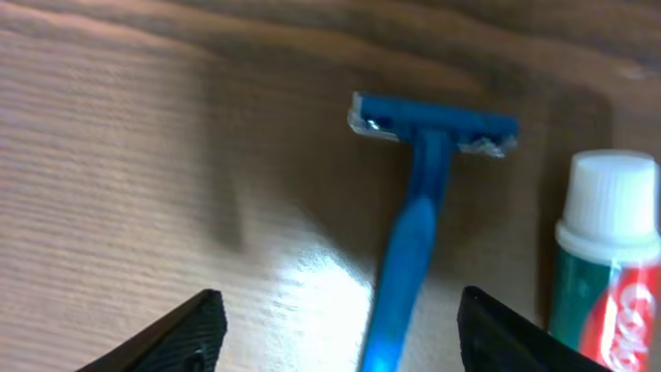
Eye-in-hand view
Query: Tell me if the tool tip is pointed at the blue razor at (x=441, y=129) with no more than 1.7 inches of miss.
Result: no
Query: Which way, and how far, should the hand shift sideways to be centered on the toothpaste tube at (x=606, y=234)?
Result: 6.8 centimetres to the right, roughly.
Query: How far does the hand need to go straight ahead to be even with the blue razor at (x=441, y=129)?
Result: 1.5 centimetres forward.
